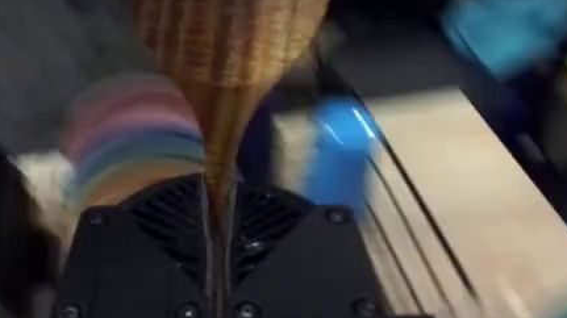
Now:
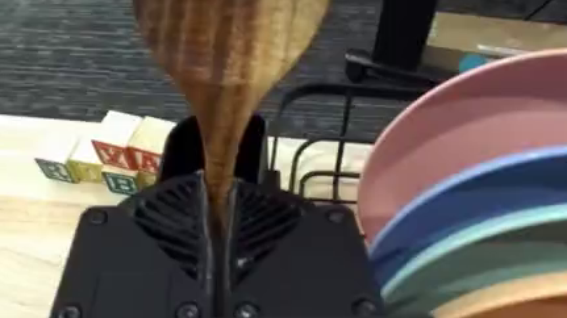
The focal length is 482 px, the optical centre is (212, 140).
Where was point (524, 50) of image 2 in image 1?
hidden
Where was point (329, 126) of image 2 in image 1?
hidden
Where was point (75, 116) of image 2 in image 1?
out of view
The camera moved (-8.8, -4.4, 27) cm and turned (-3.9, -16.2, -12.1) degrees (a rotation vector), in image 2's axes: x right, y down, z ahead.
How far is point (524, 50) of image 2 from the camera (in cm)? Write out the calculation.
Same point in image 1: hidden, so can't triangulate
Depth by eye ≈ 158.0 cm
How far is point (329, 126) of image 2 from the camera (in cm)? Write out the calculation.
Same point in image 1: hidden, so can't triangulate
Depth by eye ≈ 160.0 cm
